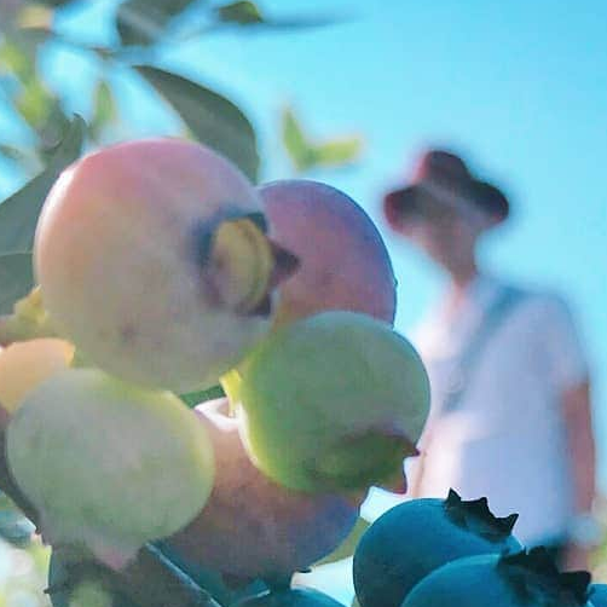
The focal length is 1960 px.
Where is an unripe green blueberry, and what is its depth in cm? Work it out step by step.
Location: (157, 262)
Edges: (87, 155), (227, 366)
Span in the image = √((227 - 87)² + (366 - 155)²) = 253 px
Actual span ≈ 1.5 cm
Distance = focal length · actual span / span in the image = 1960 · 1.5 / 253 = 11.6 cm
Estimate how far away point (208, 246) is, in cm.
11.2
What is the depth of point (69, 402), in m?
0.114
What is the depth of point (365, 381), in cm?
11.9
